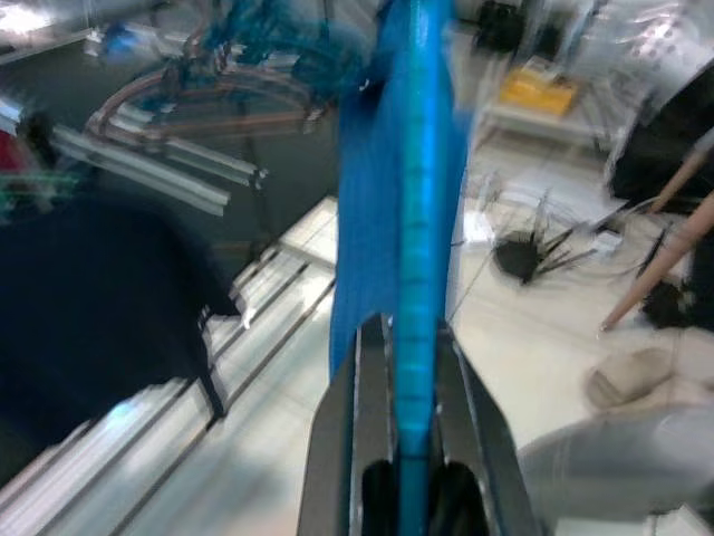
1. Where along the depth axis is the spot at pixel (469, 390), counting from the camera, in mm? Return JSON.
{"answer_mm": 76}
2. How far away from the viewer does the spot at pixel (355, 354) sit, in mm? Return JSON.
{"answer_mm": 82}
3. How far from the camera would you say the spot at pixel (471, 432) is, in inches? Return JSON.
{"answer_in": 3}
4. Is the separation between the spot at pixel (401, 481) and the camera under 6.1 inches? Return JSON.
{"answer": true}
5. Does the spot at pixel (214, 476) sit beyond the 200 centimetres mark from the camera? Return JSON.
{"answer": false}
